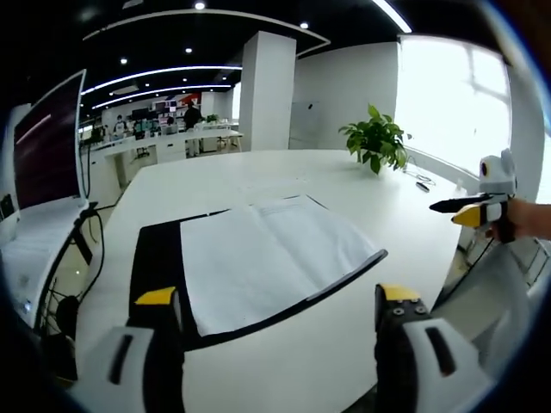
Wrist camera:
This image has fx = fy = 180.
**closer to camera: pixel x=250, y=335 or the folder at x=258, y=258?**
Pixel x=250, y=335 is the nearer one.

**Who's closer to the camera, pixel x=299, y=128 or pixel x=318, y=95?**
Should be pixel x=318, y=95.

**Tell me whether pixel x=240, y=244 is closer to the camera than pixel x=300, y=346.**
no

